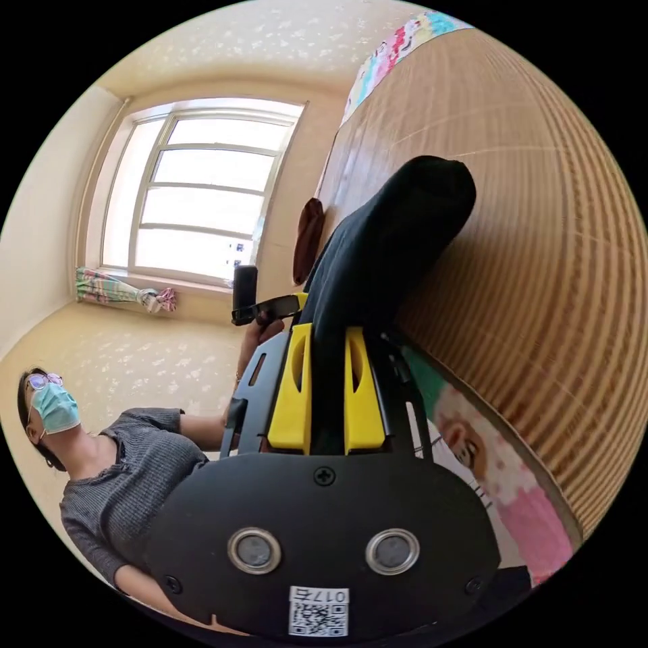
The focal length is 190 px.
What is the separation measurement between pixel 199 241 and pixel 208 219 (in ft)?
0.70

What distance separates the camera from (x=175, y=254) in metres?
1.35

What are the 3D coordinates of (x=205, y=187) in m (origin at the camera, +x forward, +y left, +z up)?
(1.144, 1.026, 1.239)

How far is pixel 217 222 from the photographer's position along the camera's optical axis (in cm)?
131.9

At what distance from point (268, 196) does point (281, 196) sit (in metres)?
0.13

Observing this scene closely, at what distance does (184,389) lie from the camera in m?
0.83

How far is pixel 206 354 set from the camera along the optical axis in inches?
46.59

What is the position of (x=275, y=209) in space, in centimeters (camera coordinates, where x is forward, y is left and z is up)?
(124.2, 37.5, 93.1)

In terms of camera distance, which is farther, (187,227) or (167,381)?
(187,227)

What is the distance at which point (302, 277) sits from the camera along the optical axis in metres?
0.73

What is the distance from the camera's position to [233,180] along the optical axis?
1.18m

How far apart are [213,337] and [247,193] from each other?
4.051ft

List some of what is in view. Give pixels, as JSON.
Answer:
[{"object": "pants", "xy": [391, 229]}, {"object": "mat", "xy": [540, 236]}, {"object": "window", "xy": [202, 196]}]

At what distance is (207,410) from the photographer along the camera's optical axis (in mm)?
791

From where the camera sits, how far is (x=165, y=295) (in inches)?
49.08

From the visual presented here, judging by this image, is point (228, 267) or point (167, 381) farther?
point (228, 267)

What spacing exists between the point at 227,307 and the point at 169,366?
0.79 metres
